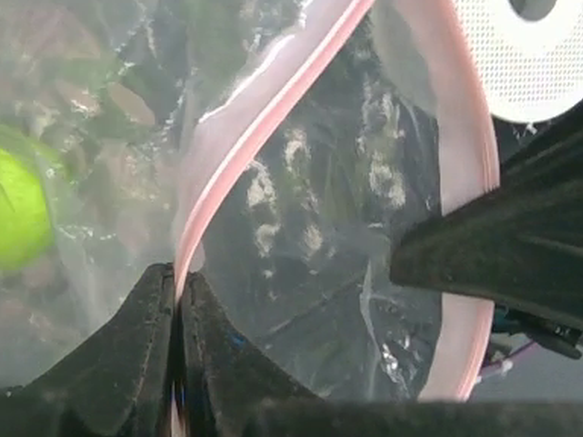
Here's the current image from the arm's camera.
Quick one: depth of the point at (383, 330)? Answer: It's roughly 20.9 centimetres from the lens.
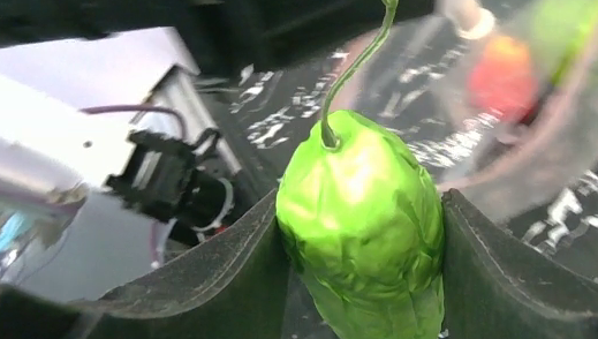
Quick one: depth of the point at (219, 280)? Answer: It's roughly 8.4 centimetres from the lens.
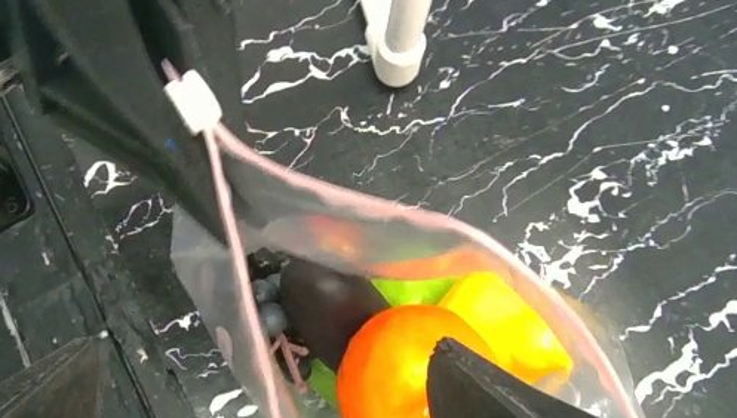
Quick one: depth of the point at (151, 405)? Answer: It's roughly 43.7 centimetres from the lens.
